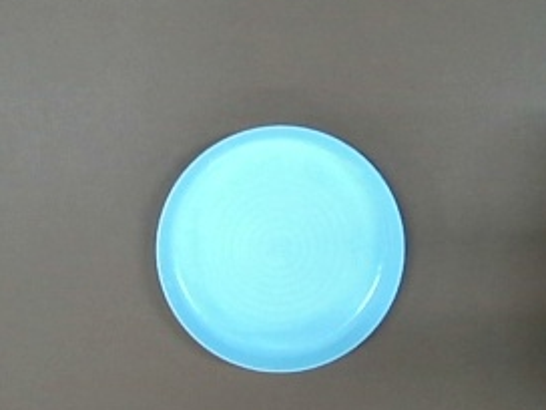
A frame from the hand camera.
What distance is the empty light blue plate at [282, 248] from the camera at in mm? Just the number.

596

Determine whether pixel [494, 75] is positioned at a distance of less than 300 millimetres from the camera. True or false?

false

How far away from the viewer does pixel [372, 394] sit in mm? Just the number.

611

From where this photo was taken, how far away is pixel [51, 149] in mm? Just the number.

591

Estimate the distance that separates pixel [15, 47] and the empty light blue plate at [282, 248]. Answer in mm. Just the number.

254

